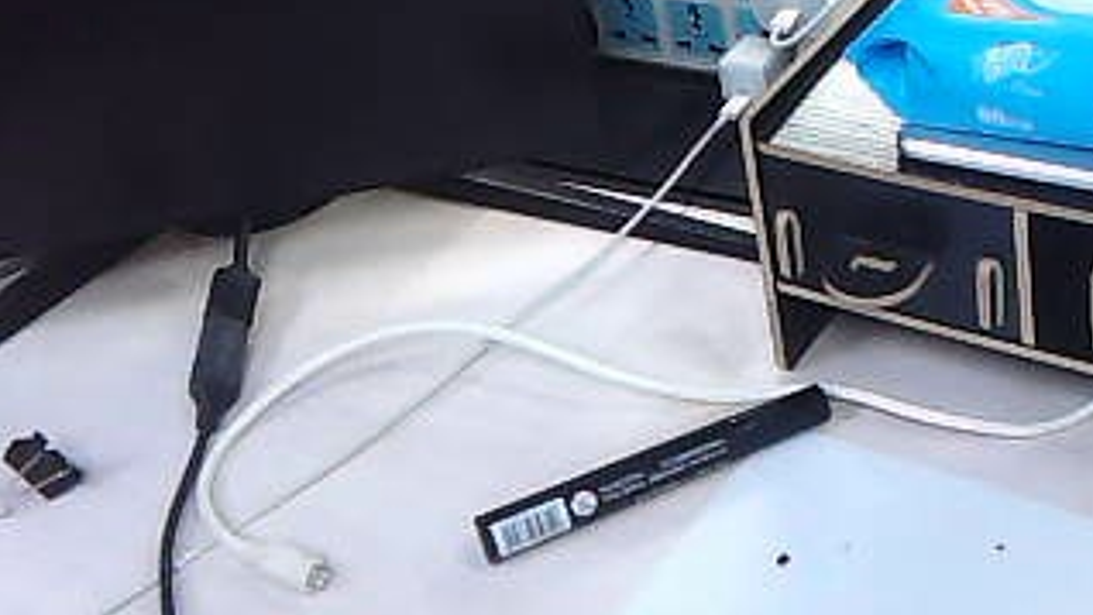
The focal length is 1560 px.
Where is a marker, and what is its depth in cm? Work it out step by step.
Pixel: (537, 520)
Edge pixels: (483, 540), (826, 399)
Size in pixels = √((826 - 483)² + (540 - 399)²) = 371 px
True size ≈ 13.8 cm
Depth = focal length × true size / size in pixels = 1560 × 13.8 / 371 = 58.0 cm
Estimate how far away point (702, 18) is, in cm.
82.2
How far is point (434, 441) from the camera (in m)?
0.62
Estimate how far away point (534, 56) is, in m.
0.67
